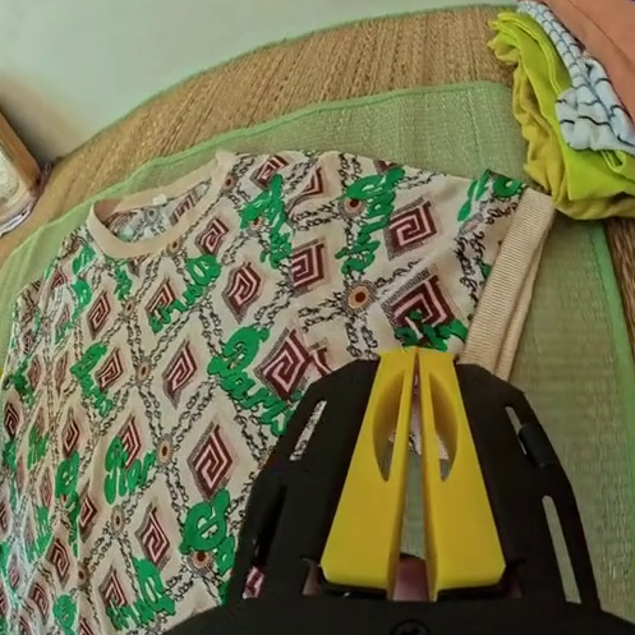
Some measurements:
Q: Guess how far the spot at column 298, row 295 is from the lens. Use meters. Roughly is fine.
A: The camera is 0.24 m from the spot at column 298, row 295.
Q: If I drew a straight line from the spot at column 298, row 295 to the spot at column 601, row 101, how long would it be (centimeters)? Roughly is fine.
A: Around 21 cm.
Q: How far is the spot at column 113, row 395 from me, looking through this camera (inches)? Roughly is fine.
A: It's roughly 12 in from the lens.
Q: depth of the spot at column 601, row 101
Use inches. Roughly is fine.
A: About 5 in from the camera.
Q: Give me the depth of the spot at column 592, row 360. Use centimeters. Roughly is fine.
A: It's about 15 cm away.
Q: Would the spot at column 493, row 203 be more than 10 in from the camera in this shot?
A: no
